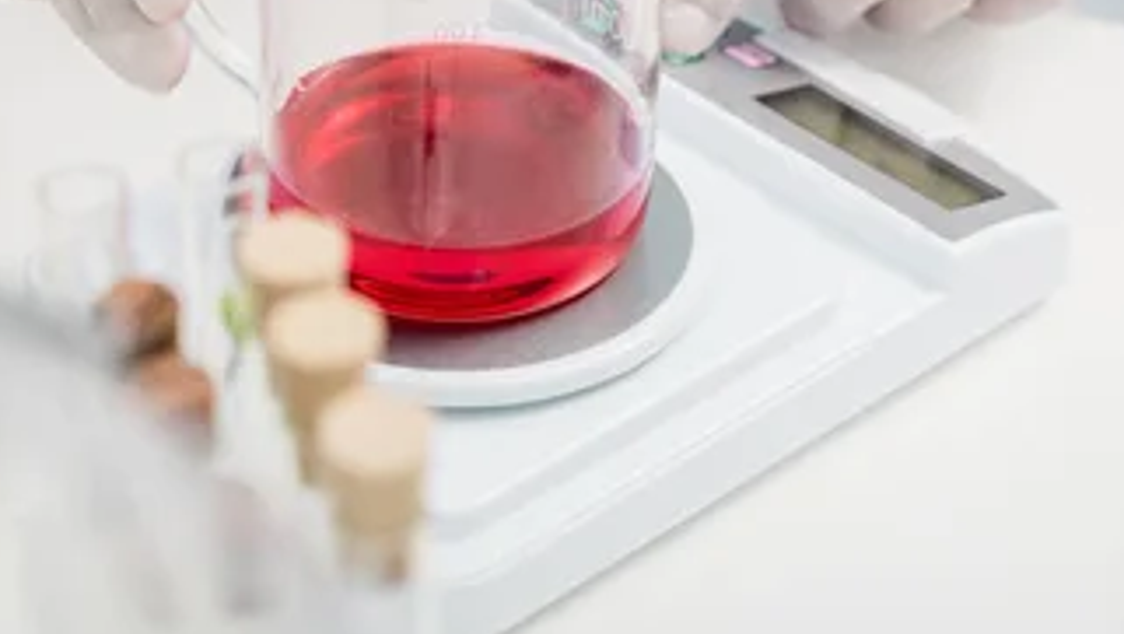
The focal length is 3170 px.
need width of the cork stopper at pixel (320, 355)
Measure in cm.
1.6 cm
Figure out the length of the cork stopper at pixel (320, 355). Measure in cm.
3.0 cm
